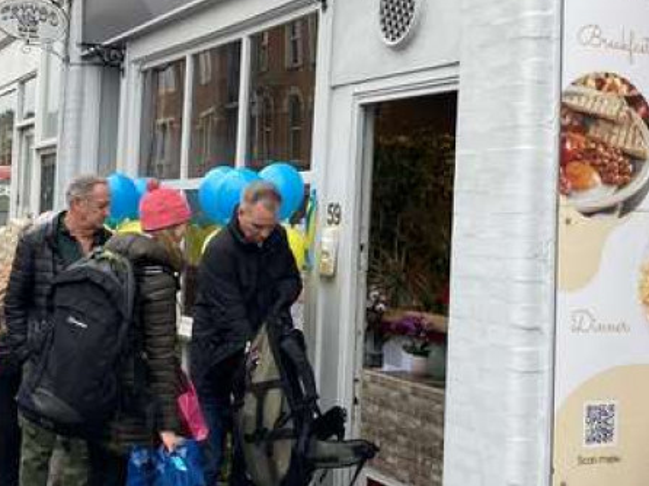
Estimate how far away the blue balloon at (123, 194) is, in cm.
755.1
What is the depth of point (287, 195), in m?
5.969
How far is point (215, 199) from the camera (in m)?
6.520
